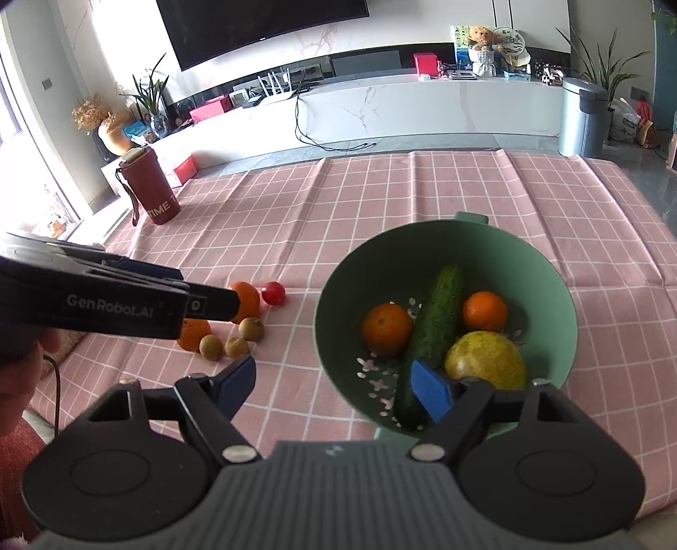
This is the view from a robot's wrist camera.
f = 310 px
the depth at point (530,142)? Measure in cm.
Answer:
About 133.3 centimeters from the camera.
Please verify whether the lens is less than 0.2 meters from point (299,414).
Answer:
no
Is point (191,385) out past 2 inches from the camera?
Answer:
yes
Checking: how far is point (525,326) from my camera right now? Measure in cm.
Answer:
Somewhere near 24.5 centimeters.
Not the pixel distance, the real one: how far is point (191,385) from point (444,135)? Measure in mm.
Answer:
Close to 1719 millimeters.
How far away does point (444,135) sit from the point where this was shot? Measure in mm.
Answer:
Its depth is about 1505 millimeters.
